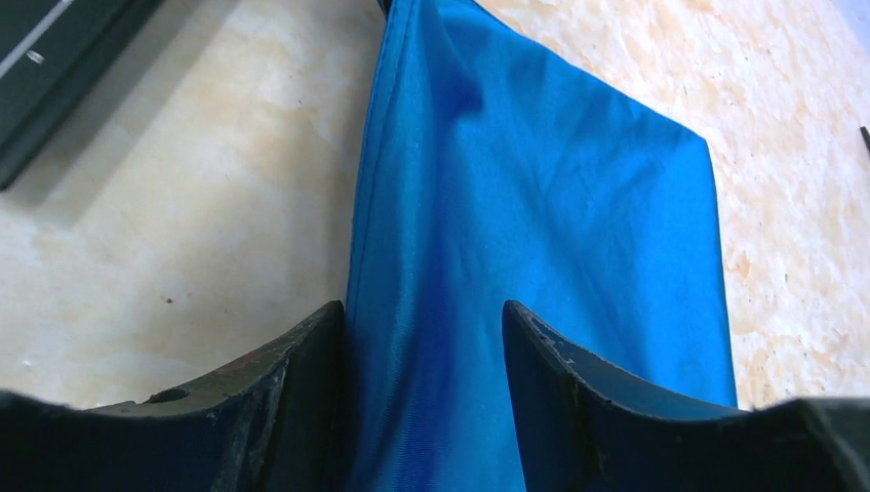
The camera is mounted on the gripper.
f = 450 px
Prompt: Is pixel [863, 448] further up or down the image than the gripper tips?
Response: Down.

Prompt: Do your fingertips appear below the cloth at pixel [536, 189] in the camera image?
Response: Yes.

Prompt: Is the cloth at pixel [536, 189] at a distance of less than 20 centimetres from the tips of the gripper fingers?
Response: Yes.

